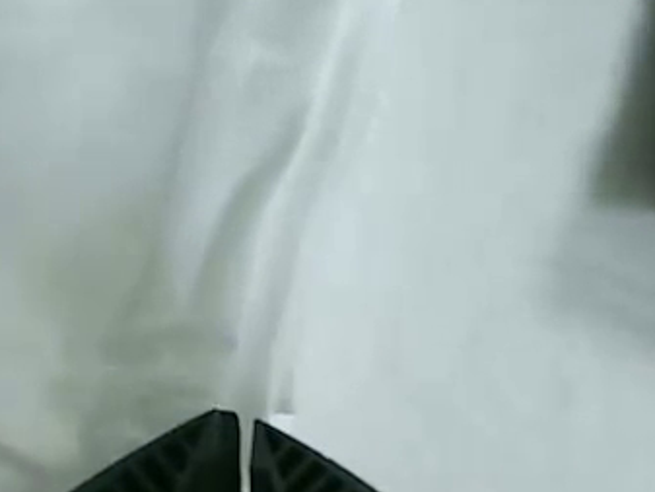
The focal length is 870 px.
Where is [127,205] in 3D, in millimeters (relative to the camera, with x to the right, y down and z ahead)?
(-34, -7, 149)

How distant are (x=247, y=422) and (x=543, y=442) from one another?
0.054 meters

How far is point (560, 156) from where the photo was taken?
0.167 m

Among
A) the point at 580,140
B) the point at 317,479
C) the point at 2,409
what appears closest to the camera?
the point at 317,479

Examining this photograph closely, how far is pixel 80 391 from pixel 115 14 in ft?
0.212

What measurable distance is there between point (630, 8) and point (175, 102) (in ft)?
0.289

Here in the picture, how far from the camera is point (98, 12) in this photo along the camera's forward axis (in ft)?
0.499

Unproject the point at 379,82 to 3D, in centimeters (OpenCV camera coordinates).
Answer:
(0.9, -2.9, 16.1)

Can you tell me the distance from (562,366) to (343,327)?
0.042 metres

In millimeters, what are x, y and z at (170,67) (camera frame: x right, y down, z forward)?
(-27, -31, 153)

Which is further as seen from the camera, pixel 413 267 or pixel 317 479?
pixel 413 267

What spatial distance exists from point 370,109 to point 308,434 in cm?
5.9

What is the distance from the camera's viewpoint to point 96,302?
146 millimetres

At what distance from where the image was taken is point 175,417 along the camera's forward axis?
0.145m

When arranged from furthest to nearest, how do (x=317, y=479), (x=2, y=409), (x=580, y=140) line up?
(x=580, y=140) → (x=2, y=409) → (x=317, y=479)

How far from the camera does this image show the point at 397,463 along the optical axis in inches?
6.03

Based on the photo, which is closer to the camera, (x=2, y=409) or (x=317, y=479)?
(x=317, y=479)

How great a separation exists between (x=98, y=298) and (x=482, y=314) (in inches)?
2.69

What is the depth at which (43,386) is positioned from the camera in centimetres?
14.2

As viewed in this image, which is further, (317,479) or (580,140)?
(580,140)

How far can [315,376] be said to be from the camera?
0.152 m

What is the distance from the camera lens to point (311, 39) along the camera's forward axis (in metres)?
0.159

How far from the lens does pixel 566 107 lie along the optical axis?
0.552ft
